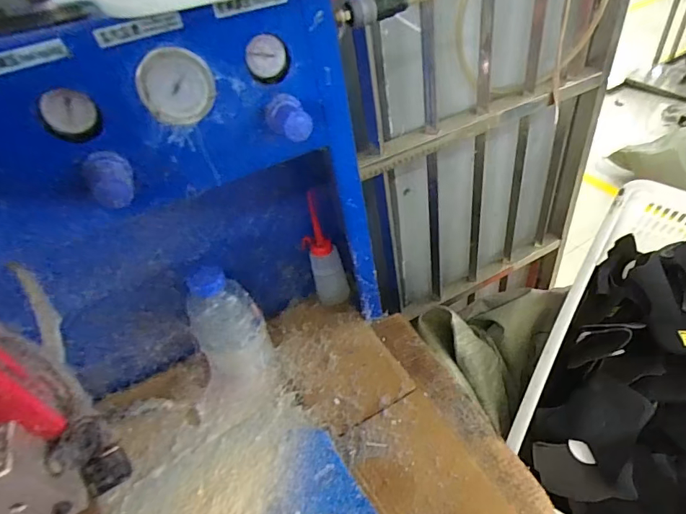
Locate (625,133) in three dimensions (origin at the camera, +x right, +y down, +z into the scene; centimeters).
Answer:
(142.6, -62.2, 210.9)

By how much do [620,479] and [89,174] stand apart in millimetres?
713

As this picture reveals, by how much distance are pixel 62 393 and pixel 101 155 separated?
203mm

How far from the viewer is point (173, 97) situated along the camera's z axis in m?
0.39

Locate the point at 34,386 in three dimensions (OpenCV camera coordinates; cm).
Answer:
(-18.0, 7.8, 27.5)

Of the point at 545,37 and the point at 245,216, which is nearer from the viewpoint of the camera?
the point at 245,216

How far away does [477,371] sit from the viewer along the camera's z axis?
0.65m

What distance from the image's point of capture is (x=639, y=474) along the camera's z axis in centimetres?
55.8

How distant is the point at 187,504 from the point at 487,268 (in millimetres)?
761

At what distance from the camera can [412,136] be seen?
0.74m

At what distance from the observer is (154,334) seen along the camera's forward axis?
0.64 m

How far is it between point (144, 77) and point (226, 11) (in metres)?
0.08

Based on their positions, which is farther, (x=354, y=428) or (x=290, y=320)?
(x=290, y=320)

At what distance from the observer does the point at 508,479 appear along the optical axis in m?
0.47

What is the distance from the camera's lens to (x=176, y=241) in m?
0.57

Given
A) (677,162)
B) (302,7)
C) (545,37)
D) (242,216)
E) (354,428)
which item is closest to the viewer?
(302,7)

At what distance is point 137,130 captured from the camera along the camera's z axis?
0.41m

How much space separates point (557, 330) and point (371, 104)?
42.6 centimetres

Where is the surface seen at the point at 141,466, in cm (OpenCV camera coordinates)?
(-25.2, 26.8, 56.2)

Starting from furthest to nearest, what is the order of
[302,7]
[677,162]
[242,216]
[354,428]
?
1. [677,162]
2. [242,216]
3. [354,428]
4. [302,7]

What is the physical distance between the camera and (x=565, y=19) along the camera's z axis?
2.214ft

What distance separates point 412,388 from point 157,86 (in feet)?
1.45

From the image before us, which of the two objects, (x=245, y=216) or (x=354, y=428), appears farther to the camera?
(x=245, y=216)
